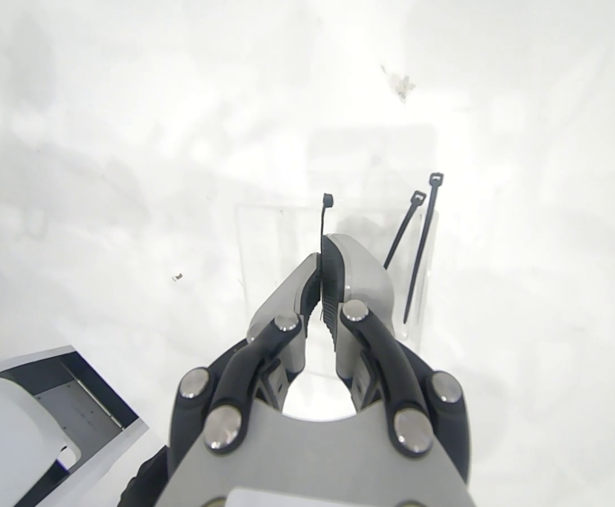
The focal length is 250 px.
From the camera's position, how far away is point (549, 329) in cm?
12.5

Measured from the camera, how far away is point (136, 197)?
207 mm

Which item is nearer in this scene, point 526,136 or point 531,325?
point 526,136

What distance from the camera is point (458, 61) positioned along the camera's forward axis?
0.109 meters

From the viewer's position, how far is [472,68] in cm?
10.8

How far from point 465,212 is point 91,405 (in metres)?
0.831

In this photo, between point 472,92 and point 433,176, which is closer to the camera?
point 433,176

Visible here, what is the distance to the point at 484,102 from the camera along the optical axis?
0.109 m

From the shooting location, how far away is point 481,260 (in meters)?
0.128

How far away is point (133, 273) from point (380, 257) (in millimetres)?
219

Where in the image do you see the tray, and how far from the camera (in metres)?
(275, 237), 0.170 metres

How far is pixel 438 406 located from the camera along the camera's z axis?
2.43 inches

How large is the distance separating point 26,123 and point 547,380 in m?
0.426

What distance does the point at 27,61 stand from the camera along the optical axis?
0.670 feet

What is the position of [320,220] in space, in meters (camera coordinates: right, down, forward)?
(0.008, -0.021, 0.155)

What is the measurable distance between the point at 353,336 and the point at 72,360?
2.592ft

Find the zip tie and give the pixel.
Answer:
(327,200)

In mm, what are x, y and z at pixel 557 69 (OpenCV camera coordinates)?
(104, -77, 97)

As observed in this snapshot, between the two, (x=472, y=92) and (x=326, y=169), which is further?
(x=326, y=169)
